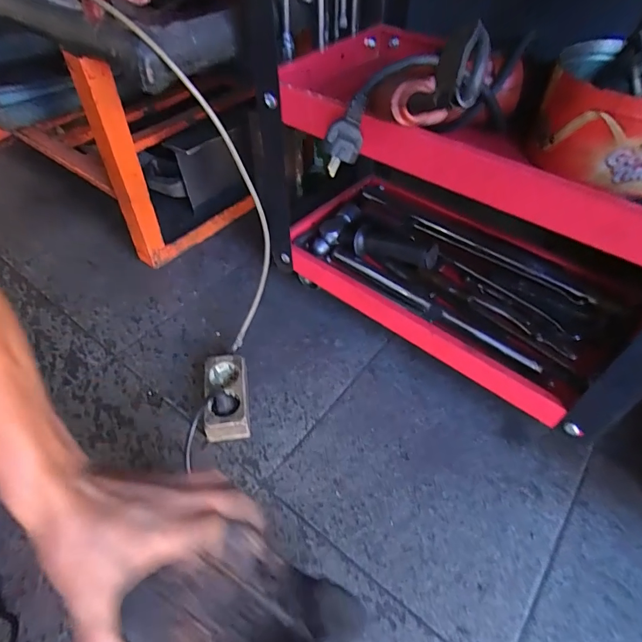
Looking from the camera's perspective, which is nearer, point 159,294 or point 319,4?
point 319,4

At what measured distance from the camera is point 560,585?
44.1 centimetres

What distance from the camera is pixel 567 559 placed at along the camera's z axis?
1.502 ft

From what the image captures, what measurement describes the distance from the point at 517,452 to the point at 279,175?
60.1cm

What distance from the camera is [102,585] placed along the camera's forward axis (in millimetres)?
281

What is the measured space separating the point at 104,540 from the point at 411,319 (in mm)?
405

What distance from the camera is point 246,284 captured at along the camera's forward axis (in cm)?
73.4

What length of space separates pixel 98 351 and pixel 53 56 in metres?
0.620

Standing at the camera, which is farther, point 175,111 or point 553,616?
point 175,111

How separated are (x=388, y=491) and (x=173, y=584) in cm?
27.1

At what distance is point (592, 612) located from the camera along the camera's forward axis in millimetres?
427

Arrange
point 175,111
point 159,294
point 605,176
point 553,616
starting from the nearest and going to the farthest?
point 605,176
point 553,616
point 159,294
point 175,111

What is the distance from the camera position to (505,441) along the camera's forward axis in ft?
1.786

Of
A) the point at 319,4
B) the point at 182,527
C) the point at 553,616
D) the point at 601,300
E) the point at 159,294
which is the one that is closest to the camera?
the point at 182,527

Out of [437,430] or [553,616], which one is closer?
[553,616]

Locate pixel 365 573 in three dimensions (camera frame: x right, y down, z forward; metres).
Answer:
(0.047, 0.268, 0.449)

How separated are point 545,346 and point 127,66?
22.84 inches

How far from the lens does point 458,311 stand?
588mm

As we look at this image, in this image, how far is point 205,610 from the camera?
0.316 meters

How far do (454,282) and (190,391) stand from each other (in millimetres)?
414

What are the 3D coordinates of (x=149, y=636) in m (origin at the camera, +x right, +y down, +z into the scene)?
(-0.115, 0.210, 0.283)

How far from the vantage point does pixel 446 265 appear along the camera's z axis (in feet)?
2.098

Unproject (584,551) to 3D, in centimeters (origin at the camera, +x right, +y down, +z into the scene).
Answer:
(28.9, 25.2, 46.4)
